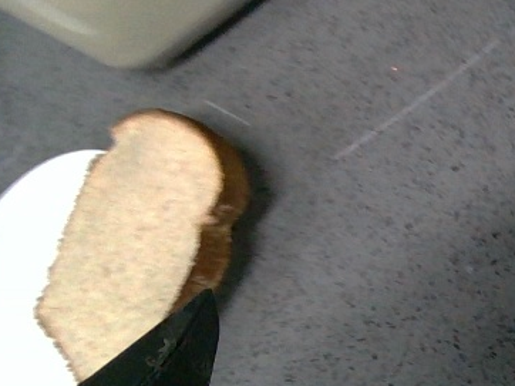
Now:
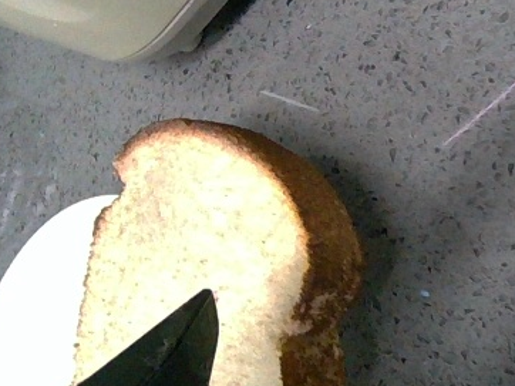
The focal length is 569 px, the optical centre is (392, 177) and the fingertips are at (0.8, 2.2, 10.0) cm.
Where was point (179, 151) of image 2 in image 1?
[154, 127]
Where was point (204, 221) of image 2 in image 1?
[164, 166]
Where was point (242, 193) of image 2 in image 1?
[189, 152]
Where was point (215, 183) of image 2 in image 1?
[174, 146]
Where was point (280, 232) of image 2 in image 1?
[208, 173]
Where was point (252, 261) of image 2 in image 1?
[189, 187]
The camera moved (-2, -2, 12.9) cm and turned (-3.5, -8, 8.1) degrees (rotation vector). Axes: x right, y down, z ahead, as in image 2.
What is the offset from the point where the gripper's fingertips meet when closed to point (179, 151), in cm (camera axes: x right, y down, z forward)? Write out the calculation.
In image 1: (154, 127)
Lens distortion: small
Corrected for the turn = (154, 127) rotated by (3.5, 8, -8.1) degrees = (235, 122)
Parallax in x = 235 − 179 = 56 px
Pixels from centre = 235 − 392 = -157 px
Depth = (focal length × move right − pixels from centre × move ahead) ÷ parallax = (569 × (-2) − (-157) × 12.9) ÷ 56 = (-1138 − (-2025.3)) ÷ 56 = 887.3 ÷ 56 = 15.8 cm
Right of the camera = (x − centre x) × depth ÷ focal length = (179 − 392) × 15.8 ÷ 569 = -5.9 cm
Down from the camera = (y − centre y) × depth ÷ focal length = (151 − 177) × 15.8 ÷ 569 = -0.7 cm
Offset = (right, down, depth) − fingertips = (-5.9, -0.7, 15.8) − (0.8, 2.2, 10.0) = (-6.7, -2.9, 5.8) cm
Between the fingers? no
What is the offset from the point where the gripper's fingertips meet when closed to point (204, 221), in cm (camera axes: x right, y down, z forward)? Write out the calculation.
In image 1: (164, 166)
Lens distortion: small
Corrected for the turn = (164, 166) rotated by (3.5, 8, -8.1) degrees = (250, 158)
Parallax in y = 158 − 221 = -63 px
Pixels from centre = 158 − 177 = -19 px
Depth = (focal length × move down − pixels from centre × move ahead) ÷ parallax = (569 × (-2) − (-19) × 12.9) ÷ (-63) = (-1138 − (-245.1)) ÷ (-63) = -892.9 ÷ (-63) = 14.2 cm
Right of the camera = (x − centre x) × depth ÷ focal length = (204 − 392) × 14.2 ÷ 569 = -4.7 cm
Down from the camera = (y − centre y) × depth ÷ focal length = (221 − 177) × 14.2 ÷ 569 = 1.1 cm
Offset = (right, down, depth) − fingertips = (-4.7, 1.1, 14.2) − (0.8, 2.2, 10.0) = (-5.5, -1.1, 4.2) cm
Between the fingers? no
